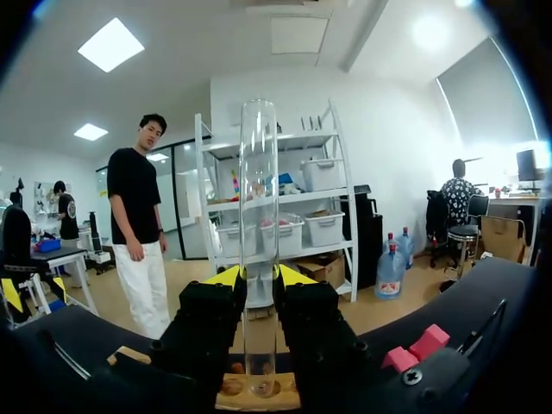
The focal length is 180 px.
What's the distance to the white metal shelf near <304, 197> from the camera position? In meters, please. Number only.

1.312

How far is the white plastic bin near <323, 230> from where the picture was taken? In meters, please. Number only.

1.286

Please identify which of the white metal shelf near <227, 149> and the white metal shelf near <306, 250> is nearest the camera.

white metal shelf near <306, 250>

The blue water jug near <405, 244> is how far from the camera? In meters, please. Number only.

1.464

